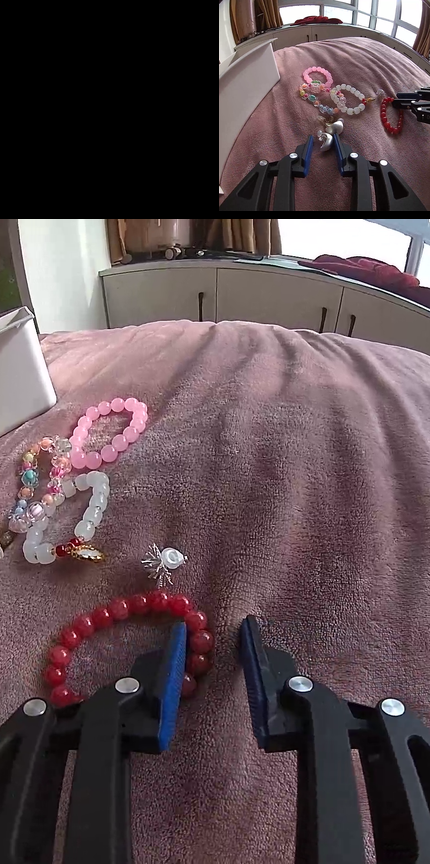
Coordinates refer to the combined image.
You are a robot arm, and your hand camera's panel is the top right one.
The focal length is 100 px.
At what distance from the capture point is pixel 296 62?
256mm

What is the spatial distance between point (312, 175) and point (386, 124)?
5.05 inches

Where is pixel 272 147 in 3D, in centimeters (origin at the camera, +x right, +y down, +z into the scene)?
(-6.8, 5.4, 10.9)

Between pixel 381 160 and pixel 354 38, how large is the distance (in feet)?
1.781

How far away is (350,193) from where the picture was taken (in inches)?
2.90

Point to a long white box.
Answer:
(231, 103)

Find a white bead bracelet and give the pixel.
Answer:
(353, 100)

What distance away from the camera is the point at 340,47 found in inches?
12.26

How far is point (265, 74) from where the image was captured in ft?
0.526

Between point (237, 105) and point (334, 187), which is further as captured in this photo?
point (237, 105)

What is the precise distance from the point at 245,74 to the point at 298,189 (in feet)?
0.568

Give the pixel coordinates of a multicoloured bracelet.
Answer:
(312,97)

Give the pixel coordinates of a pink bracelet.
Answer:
(317, 76)

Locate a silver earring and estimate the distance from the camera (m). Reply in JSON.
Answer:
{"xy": [326, 142], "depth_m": 0.110}

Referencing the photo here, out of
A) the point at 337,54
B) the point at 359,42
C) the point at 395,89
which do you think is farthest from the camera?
the point at 359,42

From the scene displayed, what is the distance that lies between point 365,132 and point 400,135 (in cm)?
6.5

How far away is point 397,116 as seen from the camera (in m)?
0.144

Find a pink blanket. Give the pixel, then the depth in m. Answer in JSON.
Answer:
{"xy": [369, 61], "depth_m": 0.244}

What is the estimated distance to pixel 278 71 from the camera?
0.641ft

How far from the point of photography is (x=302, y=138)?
120 mm

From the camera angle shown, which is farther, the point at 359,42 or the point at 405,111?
the point at 359,42

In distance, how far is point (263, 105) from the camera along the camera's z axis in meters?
0.162

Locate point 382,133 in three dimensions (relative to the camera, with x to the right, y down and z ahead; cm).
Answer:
(8.5, 4.0, 12.4)
